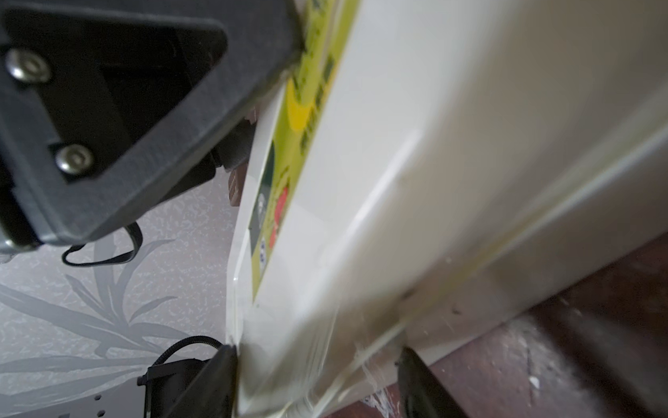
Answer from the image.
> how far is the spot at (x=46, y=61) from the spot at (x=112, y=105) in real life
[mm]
17 millimeters
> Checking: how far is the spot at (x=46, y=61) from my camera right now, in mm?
58 millimeters
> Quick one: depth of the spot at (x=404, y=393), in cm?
8 centimeters
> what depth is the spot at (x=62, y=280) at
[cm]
48 centimeters
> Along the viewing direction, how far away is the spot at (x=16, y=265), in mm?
443 millimeters
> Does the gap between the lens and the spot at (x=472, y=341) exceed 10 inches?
Nope
